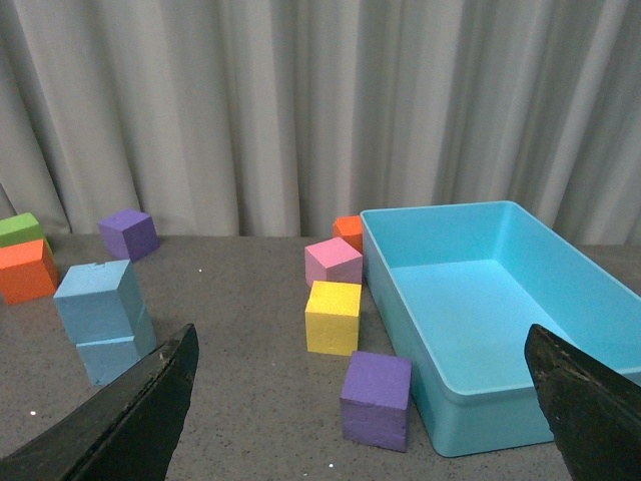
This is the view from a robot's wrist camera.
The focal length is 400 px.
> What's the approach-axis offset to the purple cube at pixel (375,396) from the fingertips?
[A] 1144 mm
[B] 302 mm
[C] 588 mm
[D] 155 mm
[D] 155 mm
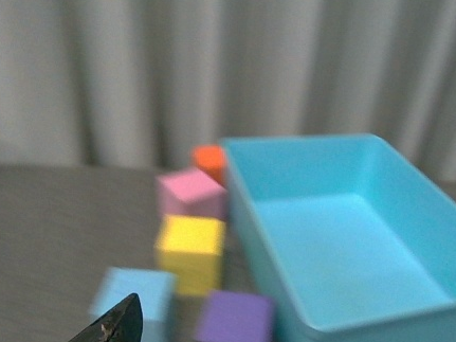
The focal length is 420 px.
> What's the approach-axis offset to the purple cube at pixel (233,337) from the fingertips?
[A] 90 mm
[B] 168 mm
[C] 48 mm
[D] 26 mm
[B] 168 mm
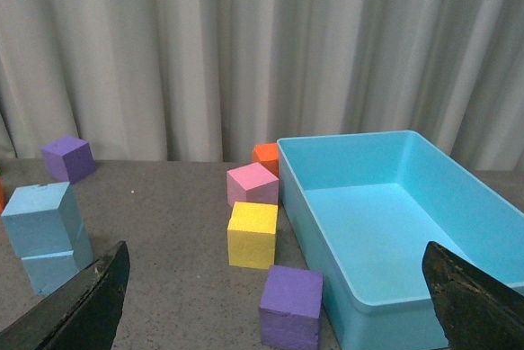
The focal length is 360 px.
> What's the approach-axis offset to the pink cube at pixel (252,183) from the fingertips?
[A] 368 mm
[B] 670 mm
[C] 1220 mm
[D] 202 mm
[A] 368 mm
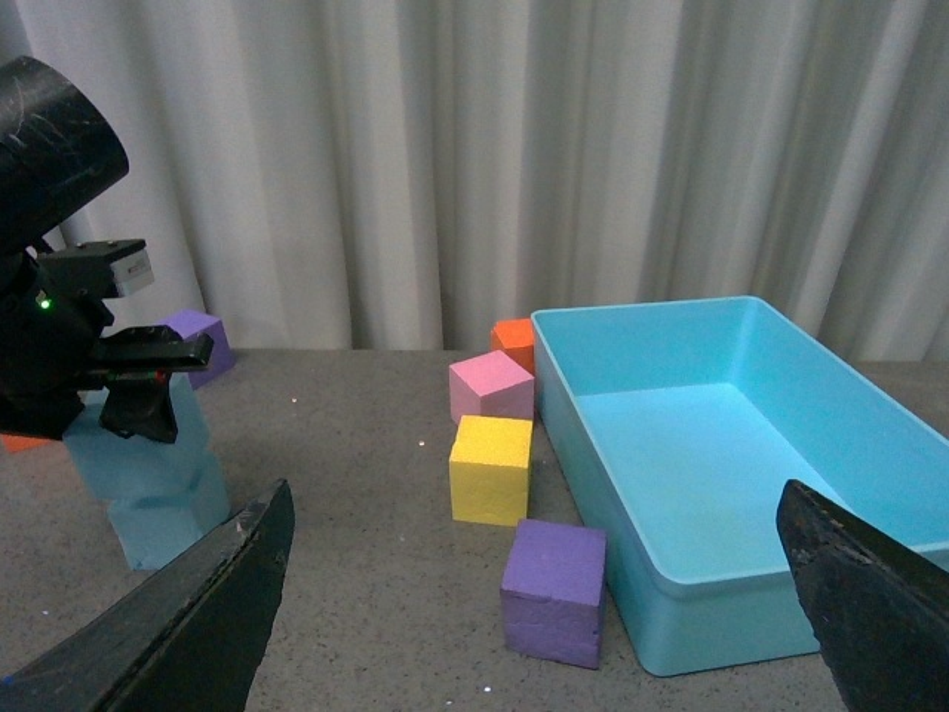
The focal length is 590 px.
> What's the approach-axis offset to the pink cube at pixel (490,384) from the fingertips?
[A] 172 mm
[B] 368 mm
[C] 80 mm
[B] 368 mm
